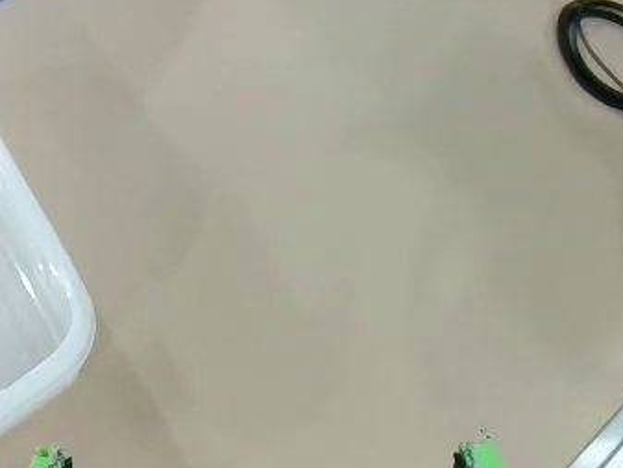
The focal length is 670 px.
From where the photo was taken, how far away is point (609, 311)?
52.5 centimetres

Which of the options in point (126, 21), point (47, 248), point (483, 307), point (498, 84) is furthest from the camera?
point (498, 84)

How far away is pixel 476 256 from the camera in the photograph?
0.52 meters

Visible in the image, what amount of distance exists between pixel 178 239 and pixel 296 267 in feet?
0.29

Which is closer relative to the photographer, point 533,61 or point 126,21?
point 126,21

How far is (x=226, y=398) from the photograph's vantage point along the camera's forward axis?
437 mm

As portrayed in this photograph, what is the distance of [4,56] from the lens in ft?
1.69

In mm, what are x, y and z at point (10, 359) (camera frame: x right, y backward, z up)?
(-203, -416, -83)

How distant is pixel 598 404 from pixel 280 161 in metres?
0.32

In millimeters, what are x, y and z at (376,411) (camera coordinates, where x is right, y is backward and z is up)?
(46, -453, -122)

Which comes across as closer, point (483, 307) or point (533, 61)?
point (483, 307)

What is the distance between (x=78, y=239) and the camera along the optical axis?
0.46m

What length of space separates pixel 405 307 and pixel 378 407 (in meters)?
0.08

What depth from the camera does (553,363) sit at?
1.621 ft

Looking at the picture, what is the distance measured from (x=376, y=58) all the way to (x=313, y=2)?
8.1 cm

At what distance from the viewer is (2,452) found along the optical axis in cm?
39.1

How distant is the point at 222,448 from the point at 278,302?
0.363 ft

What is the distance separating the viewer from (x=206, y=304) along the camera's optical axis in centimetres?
46.1

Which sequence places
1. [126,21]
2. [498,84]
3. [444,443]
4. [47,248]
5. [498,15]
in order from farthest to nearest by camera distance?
[498,15], [498,84], [126,21], [444,443], [47,248]

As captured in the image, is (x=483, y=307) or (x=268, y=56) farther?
(x=268, y=56)

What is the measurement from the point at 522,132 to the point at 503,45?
10.3 cm

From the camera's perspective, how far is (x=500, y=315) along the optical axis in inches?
19.78

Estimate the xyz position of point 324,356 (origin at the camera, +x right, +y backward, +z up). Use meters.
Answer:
(0.009, -0.462, -0.085)
